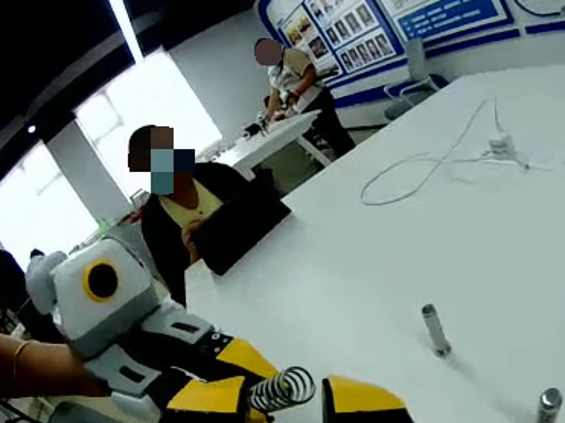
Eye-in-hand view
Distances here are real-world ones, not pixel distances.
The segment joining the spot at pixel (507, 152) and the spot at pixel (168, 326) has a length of 20 inches.
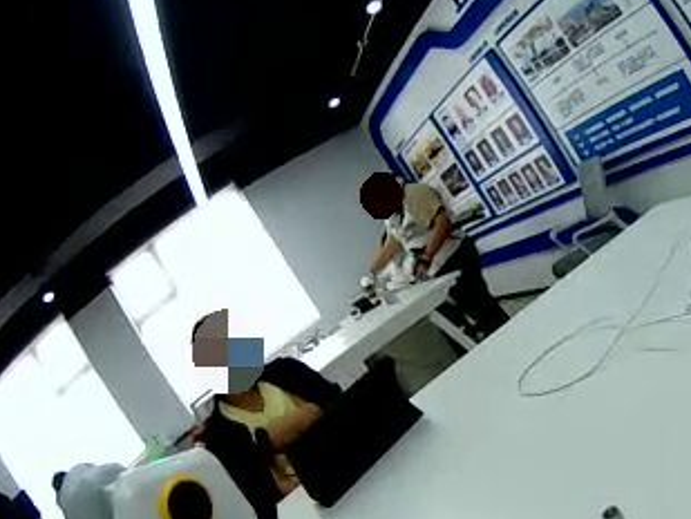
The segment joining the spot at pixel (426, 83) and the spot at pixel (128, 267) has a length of 139 inches.
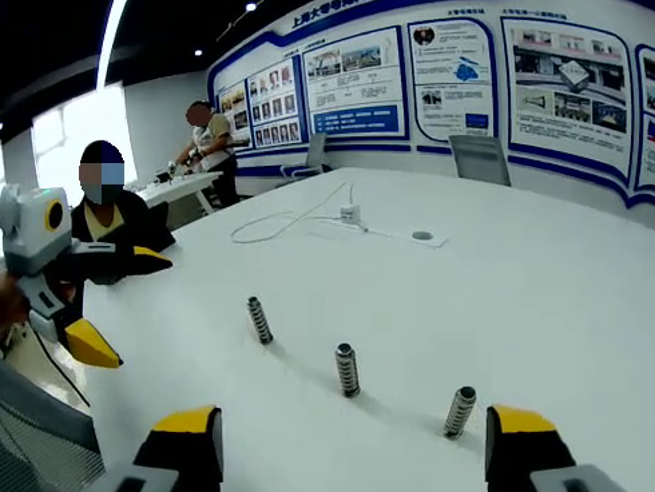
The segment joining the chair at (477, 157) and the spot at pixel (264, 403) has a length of 61 inches.
